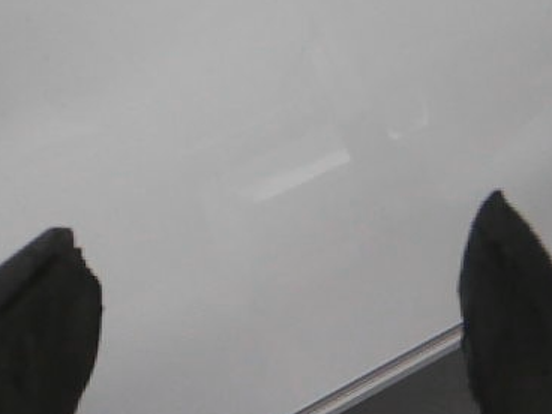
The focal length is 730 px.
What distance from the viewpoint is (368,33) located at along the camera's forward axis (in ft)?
1.123

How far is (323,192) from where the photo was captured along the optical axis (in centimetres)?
38.0

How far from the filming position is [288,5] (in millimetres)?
321

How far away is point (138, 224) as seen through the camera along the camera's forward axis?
0.352 m

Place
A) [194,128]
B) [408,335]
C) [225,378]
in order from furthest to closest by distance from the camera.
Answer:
1. [408,335]
2. [225,378]
3. [194,128]

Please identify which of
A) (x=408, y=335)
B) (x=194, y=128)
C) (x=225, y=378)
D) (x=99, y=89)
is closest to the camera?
(x=99, y=89)

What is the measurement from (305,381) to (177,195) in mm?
156

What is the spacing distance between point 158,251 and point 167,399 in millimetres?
96

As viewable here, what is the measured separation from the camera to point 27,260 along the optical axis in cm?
10.2

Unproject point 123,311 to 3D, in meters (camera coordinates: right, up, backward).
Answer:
(-0.075, -0.051, -0.375)

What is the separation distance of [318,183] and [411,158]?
53 millimetres

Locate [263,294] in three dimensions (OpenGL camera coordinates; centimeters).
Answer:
(-0.7, -4.6, -40.0)

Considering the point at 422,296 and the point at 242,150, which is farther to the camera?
the point at 422,296

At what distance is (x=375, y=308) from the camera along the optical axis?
1.432 feet

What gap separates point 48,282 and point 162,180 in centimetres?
24.5

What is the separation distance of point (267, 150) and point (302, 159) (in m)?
0.020

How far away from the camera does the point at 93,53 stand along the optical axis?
30.2cm

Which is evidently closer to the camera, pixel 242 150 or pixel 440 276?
pixel 242 150

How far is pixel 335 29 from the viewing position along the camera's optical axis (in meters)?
0.335

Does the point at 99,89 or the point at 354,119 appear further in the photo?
the point at 354,119

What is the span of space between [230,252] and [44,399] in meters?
0.276

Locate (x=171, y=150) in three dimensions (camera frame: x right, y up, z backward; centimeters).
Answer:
(-4.8, 2.6, -33.8)

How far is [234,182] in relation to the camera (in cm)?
35.9
